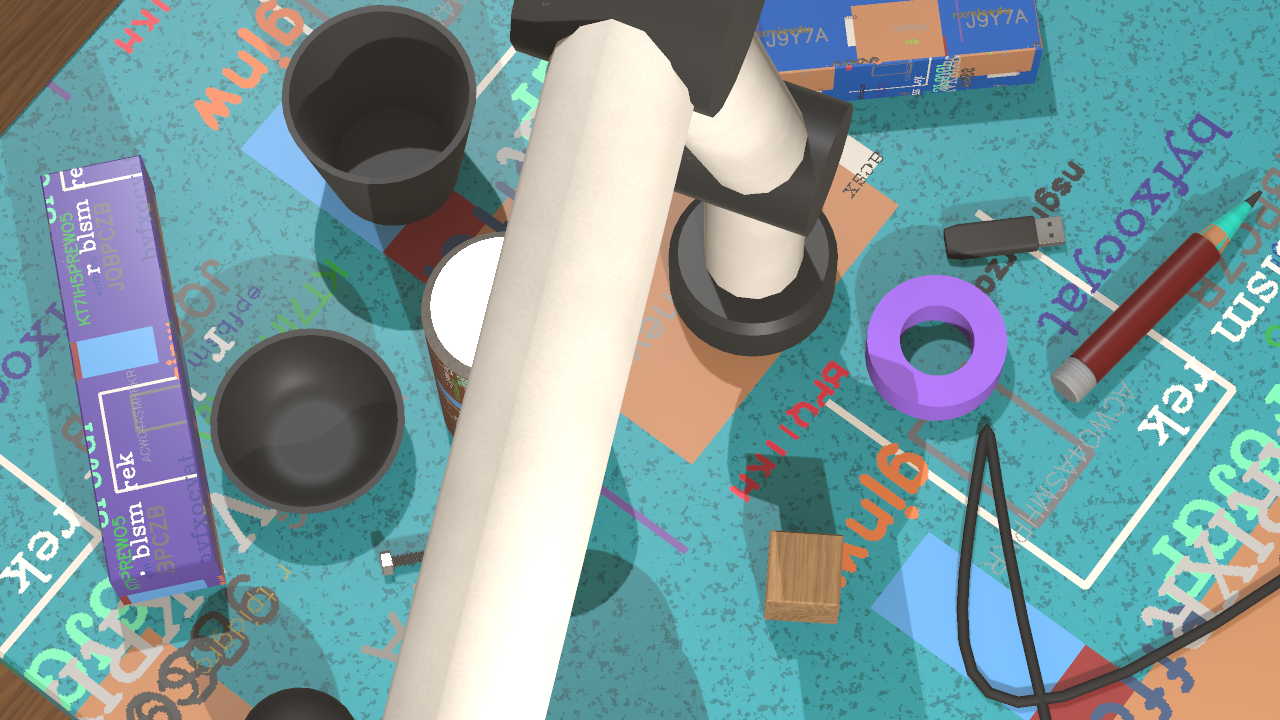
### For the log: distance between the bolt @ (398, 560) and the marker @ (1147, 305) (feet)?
1.1 ft

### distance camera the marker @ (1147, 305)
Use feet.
4.7 ft

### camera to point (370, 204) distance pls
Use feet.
4.7 ft

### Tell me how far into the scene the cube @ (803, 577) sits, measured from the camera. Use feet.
4.5 ft

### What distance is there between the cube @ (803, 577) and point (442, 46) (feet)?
0.9 ft

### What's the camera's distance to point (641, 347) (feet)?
4.8 ft

